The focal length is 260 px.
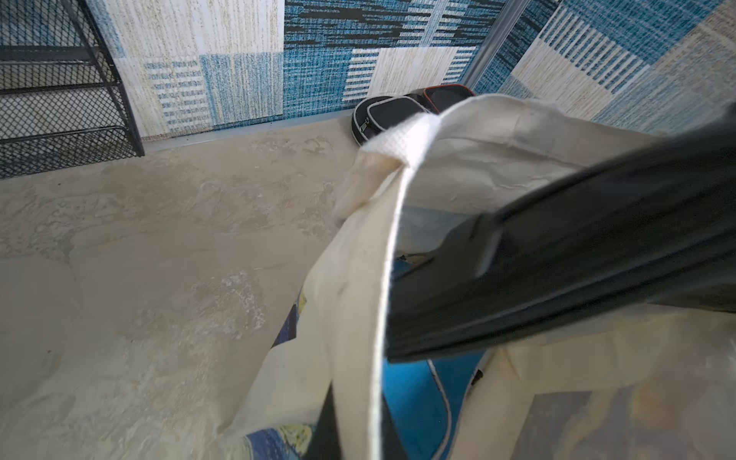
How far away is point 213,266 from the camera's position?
1.060ft

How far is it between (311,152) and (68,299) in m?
0.351

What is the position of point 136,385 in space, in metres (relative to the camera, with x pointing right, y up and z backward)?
(-0.214, -0.148, -0.251)

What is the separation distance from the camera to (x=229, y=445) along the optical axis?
247 mm

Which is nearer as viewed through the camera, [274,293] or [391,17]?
[274,293]

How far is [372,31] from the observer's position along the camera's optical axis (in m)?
0.485

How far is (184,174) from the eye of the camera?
374 mm

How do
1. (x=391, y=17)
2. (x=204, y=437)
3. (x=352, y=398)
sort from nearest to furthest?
(x=352, y=398) < (x=204, y=437) < (x=391, y=17)

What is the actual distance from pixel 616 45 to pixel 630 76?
62mm

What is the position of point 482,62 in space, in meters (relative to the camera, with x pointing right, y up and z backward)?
(0.348, 0.414, -0.706)

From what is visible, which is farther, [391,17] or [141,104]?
[391,17]

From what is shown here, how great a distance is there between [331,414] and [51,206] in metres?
0.432

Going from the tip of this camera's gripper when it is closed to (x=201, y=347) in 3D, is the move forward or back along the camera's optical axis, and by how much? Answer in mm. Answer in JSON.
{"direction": "forward", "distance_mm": 184}

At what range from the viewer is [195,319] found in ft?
0.951

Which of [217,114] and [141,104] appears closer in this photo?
[141,104]

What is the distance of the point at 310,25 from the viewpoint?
418 millimetres

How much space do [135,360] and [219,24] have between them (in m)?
0.396

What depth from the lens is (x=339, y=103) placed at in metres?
0.571

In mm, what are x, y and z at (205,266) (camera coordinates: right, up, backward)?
(-187, -50, -321)

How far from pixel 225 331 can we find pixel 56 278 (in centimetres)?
18.3

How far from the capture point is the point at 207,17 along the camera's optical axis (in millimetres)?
338

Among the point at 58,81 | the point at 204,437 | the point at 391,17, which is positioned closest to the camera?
the point at 204,437

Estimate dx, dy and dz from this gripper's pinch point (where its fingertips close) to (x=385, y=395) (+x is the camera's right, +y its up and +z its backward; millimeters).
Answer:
(28, -102, -148)

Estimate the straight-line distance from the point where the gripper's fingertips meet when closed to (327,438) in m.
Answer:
0.031

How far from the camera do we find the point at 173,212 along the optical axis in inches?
13.46

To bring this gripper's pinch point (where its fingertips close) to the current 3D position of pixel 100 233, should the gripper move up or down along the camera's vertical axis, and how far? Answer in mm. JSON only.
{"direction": "up", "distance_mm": 39}

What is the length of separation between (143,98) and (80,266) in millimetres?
227
